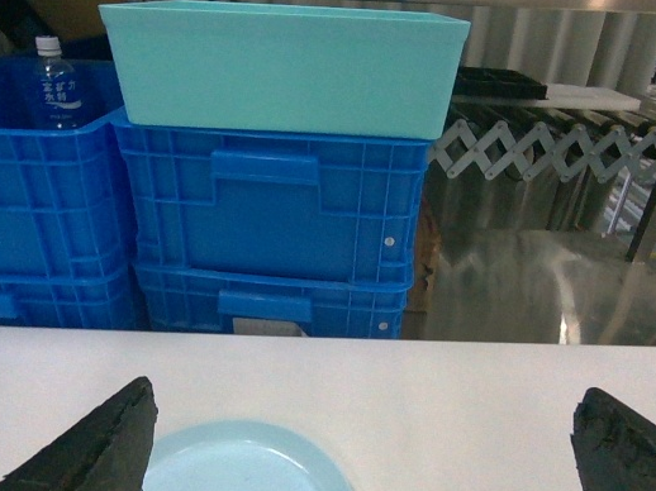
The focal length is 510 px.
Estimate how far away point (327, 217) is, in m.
0.523
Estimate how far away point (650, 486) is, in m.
0.079
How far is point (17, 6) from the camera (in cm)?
120.9
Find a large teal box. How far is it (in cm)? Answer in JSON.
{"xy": [199, 63], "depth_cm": 44.6}
